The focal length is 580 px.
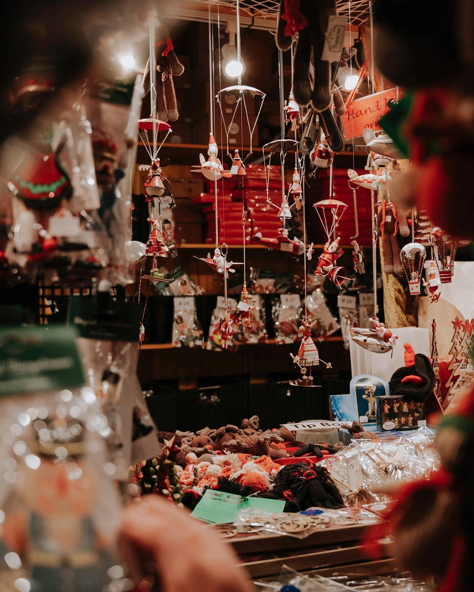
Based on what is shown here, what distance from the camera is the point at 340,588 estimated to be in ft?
3.63

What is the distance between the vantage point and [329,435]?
8.68ft

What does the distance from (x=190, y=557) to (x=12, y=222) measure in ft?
1.32

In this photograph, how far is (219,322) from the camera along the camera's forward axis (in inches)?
161

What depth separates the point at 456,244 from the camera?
9.41ft

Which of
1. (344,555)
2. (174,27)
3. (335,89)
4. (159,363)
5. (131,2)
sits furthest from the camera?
(159,363)

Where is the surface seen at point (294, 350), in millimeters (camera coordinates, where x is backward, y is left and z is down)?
(-4879, -490, 465)

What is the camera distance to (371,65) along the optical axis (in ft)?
11.3

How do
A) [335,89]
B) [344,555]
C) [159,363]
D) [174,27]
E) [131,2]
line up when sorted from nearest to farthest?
[131,2]
[344,555]
[335,89]
[174,27]
[159,363]

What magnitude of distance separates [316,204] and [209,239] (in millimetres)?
1529

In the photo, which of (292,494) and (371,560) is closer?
(371,560)

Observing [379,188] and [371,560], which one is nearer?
[371,560]

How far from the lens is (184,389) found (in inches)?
167

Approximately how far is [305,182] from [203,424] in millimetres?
1845

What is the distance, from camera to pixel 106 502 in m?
0.55

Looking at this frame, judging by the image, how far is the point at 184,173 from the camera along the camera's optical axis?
4.47 meters

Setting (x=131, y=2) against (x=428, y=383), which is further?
(x=428, y=383)

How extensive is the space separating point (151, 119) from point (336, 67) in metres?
1.52

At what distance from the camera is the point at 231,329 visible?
3053 millimetres

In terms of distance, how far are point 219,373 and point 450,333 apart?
5.86 ft

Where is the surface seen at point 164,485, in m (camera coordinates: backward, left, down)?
(-1.16, 0.15, 0.38)

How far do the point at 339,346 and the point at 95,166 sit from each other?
4.41 metres

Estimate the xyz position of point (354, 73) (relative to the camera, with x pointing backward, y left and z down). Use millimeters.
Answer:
(-3762, -767, -1458)
